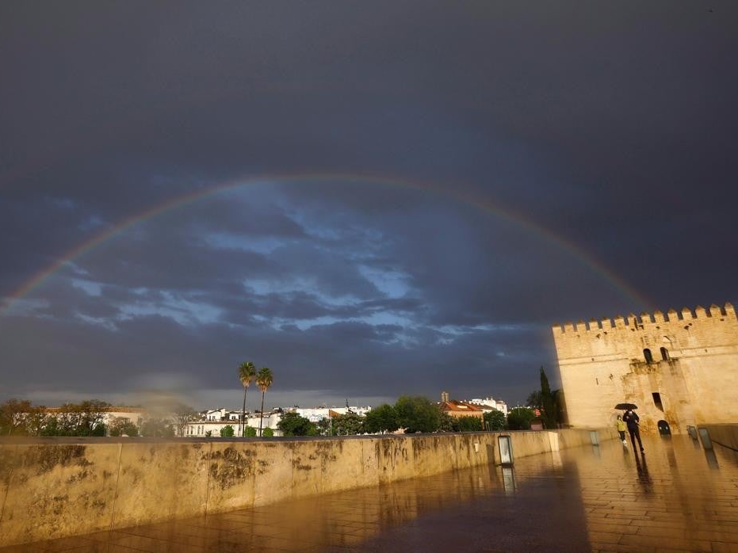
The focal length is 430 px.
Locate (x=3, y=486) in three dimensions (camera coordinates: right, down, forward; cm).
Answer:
(-321, 184, 357)

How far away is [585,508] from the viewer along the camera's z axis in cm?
555

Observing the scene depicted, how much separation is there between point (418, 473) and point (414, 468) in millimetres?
172

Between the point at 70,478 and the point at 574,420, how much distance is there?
54.6m

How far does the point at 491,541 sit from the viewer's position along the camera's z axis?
4.03 meters

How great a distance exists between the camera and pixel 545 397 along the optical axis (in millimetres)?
65352

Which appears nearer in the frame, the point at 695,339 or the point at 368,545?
the point at 368,545

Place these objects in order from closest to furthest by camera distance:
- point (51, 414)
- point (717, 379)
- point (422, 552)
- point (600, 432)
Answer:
point (422, 552) < point (600, 432) < point (717, 379) < point (51, 414)

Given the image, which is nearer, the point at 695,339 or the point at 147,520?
the point at 147,520

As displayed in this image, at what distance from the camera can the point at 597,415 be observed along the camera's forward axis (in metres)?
48.5

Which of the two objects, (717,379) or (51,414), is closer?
(717,379)

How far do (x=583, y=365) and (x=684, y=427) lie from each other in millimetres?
10305

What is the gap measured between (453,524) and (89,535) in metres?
3.70

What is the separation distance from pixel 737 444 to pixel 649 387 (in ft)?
120

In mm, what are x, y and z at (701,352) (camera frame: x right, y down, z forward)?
(34695, 7974, 47429)

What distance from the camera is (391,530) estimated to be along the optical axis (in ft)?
14.7

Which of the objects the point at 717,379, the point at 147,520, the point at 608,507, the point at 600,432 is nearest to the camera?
the point at 147,520

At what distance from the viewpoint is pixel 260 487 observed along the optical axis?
573 centimetres

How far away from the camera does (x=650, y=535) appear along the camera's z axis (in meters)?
4.13

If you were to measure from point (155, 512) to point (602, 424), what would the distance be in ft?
171

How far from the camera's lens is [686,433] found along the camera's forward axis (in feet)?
141

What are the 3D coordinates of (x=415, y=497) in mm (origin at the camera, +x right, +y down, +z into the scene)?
(674, 3324, 6495)

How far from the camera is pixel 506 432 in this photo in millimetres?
12250
